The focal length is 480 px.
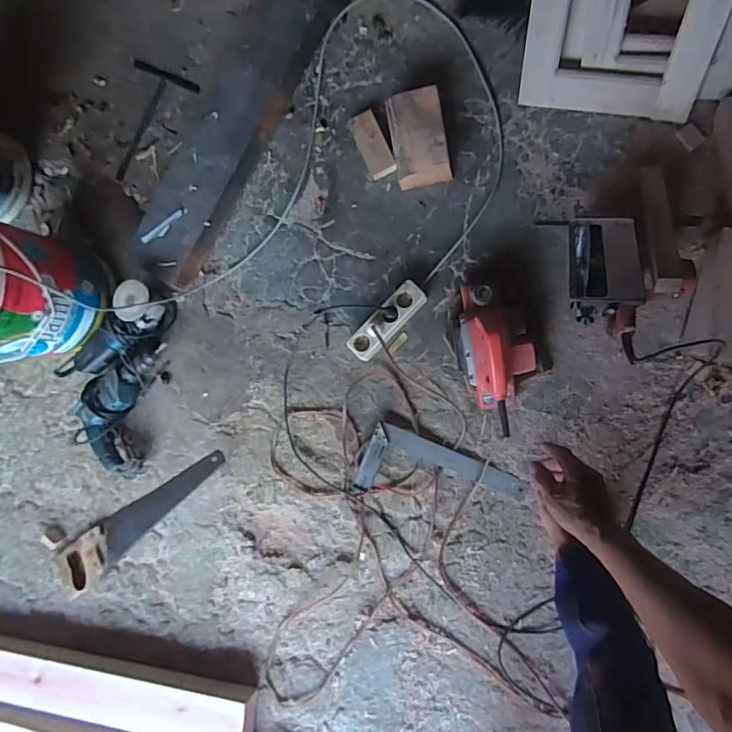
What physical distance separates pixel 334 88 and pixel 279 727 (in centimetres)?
147.6

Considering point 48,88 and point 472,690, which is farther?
point 48,88

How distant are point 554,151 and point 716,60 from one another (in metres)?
0.32

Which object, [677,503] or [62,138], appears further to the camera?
[62,138]

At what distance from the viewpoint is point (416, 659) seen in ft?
3.45

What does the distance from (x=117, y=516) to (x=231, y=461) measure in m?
0.33

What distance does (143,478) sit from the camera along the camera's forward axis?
4.039 ft

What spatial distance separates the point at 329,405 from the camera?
3.693ft

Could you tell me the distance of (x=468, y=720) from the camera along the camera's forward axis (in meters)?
1.01

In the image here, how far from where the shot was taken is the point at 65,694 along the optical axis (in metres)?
1.22

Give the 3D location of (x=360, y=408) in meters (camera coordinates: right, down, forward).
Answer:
(-0.004, 0.096, 1.102)

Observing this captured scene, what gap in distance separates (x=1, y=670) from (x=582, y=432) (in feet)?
4.83

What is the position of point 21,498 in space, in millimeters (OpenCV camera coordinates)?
(-860, 339, 1363)

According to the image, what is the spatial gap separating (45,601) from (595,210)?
159.3 centimetres

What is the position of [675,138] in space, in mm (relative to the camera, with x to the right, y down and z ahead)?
(645, -473, 927)

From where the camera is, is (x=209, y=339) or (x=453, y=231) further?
(x=209, y=339)

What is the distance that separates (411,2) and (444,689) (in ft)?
5.08

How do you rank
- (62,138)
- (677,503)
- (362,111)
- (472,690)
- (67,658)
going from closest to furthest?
(677,503)
(472,690)
(362,111)
(67,658)
(62,138)

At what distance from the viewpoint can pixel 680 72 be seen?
864 mm

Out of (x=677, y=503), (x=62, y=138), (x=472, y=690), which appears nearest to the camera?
(x=677, y=503)

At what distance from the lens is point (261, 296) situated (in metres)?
1.20

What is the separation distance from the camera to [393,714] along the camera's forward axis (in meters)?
1.06

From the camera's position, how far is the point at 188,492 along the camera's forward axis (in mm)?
1226
